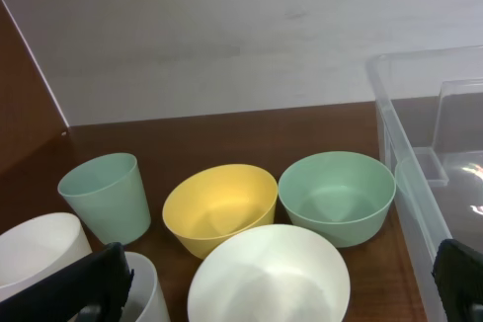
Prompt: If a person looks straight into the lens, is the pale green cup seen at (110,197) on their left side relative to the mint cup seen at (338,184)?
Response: no

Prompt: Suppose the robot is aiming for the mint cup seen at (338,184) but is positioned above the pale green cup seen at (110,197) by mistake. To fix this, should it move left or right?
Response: right

